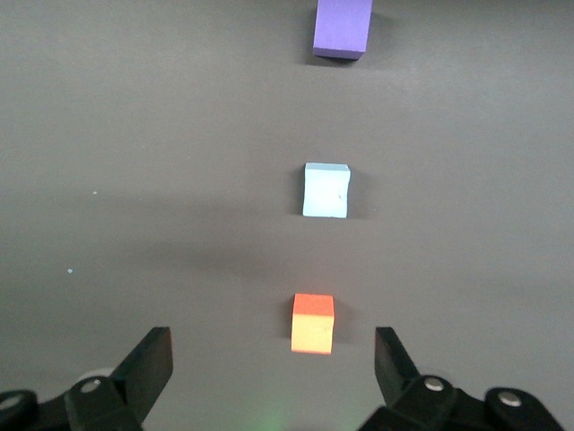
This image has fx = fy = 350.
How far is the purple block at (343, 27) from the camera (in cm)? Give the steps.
Physical size ≈ 6.2 cm
Edges: (314, 25), (369, 30)
Size in the image = √((369 − 314)² + (30 − 25)²) = 55 px
Distance = focal length × physical size / size in the image = 350 × 6.2 / 55 = 39.5 cm
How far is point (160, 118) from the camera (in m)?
0.496
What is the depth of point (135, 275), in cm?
57.0
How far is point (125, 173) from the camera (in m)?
0.523
